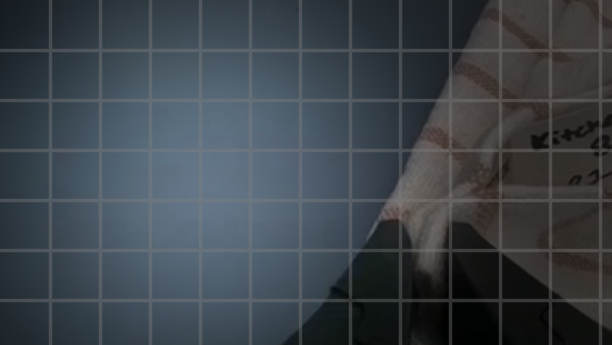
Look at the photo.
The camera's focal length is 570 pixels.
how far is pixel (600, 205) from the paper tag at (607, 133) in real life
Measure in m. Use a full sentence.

The Euclidean distance from the paper tag at (607, 133) to pixel (600, 205) measures 0.018 m.

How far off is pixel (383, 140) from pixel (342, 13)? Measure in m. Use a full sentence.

Pixel (342, 13) and pixel (383, 140) are 0.057 m apart.

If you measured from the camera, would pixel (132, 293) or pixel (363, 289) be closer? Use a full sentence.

Looking at pixel (132, 293) and pixel (363, 289), the camera sits closer to pixel (363, 289).

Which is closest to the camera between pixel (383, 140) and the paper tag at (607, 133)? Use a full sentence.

The nearer to the camera, of pixel (383, 140) and the paper tag at (607, 133), is the paper tag at (607, 133).

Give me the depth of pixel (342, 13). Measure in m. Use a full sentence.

The photo places pixel (342, 13) at a depth of 0.200 m.

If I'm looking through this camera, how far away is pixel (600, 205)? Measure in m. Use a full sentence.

Pixel (600, 205) is at a depth of 0.133 m.

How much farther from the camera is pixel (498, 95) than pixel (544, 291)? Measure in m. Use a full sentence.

With pixel (544, 291) set to zero depth, pixel (498, 95) sits at 0.088 m.

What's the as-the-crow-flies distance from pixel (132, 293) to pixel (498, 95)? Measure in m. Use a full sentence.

Going straight from pixel (132, 293) to pixel (498, 95) covers 0.112 m.

